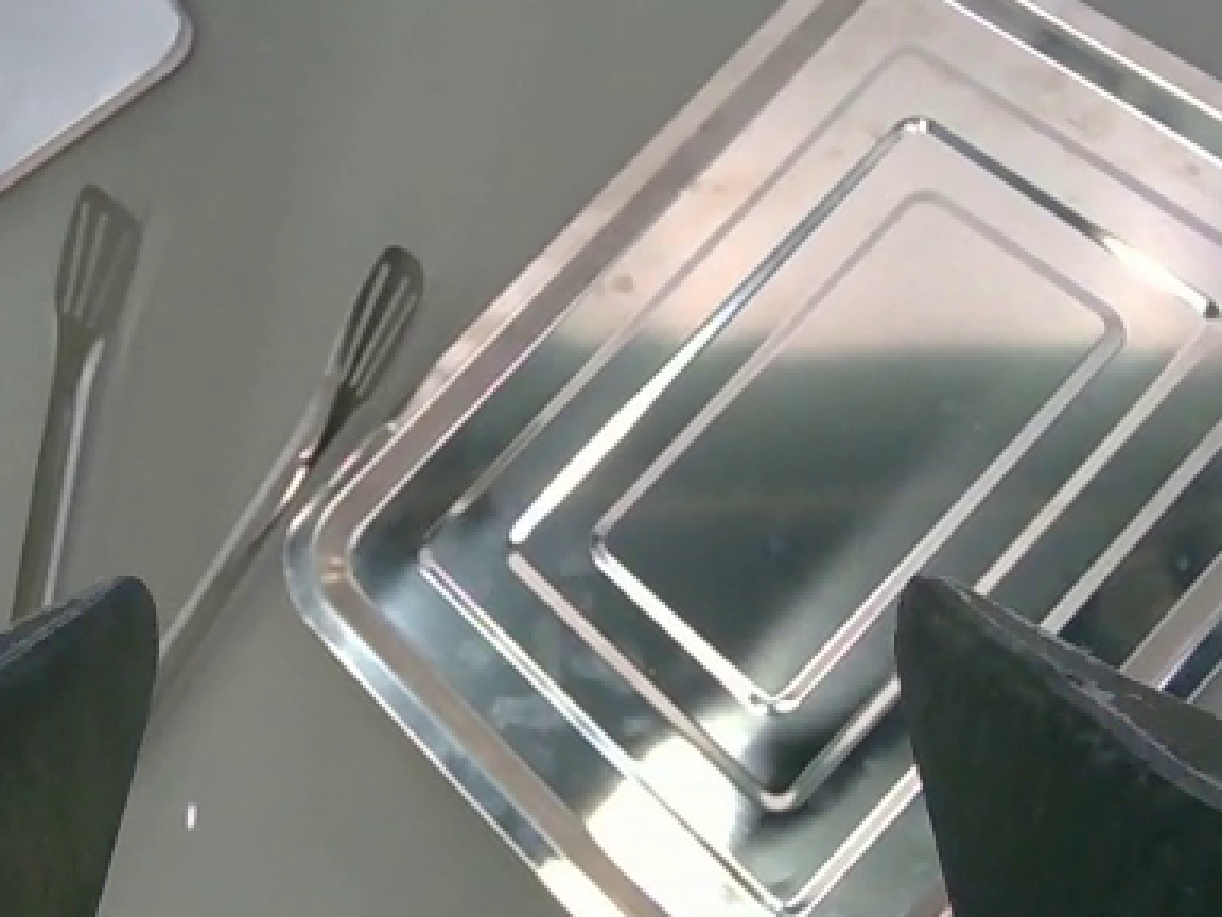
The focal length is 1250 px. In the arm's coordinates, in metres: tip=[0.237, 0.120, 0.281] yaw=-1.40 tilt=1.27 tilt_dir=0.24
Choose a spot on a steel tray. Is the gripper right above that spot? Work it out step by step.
Steel tray: at (969, 294)
Where the gripper would land: (731, 814)
Error right in the picture ≈ 0.092 m
Error up in the picture ≈ 0.169 m
Picture right, in the arm's axes = (cos(yaw), sin(yaw)) = (cos(-1.40), sin(-1.40)) = (0.170, -0.985)
Picture up, in the arm's axes = (-sin(yaw), cos(yaw)) = (0.985, 0.170)
Move = error right × picture right + error up × picture up = 0.092 × (0.170, -0.985) + 0.169 × (0.985, 0.170) = (0.182, -0.062) m
New position = tip + move = (0.237, 0.120) + (0.182, -0.062) = (0.419, 0.058) m
Length of the move = √(0.182² + (-0.062)²) = 0.192 m
Lined up (within 0.02 m)? 0.192 ≥ 0.02, so no
